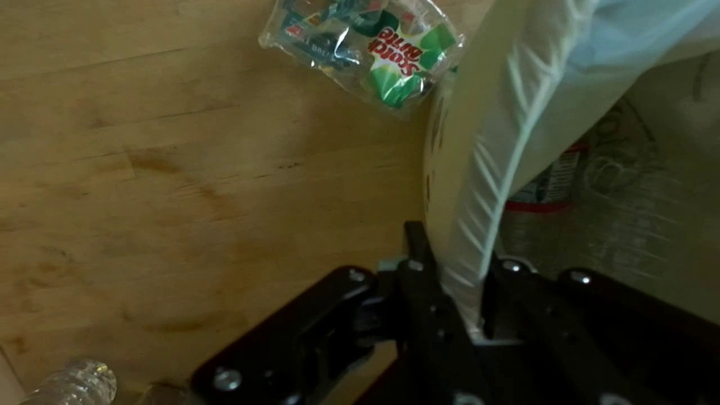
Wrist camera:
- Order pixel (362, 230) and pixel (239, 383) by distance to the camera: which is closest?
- Pixel (239, 383)
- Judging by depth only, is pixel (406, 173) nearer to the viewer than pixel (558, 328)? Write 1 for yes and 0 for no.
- 0
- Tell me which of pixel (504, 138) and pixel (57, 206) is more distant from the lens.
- Pixel (57, 206)
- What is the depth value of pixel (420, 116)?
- 12.6 inches
